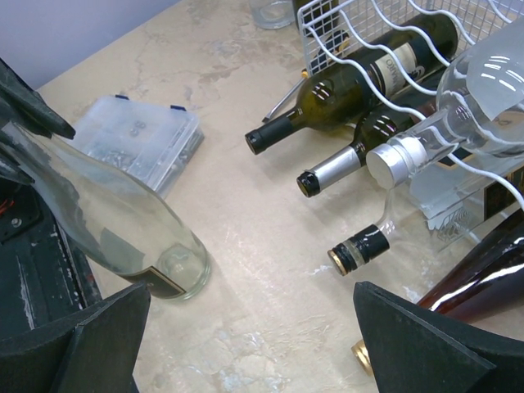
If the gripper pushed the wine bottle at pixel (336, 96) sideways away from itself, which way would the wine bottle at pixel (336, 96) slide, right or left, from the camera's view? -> right
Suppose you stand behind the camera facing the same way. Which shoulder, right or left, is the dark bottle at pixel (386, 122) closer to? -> right
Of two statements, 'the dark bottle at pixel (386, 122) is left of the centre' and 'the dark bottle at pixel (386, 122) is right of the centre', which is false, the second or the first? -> the first
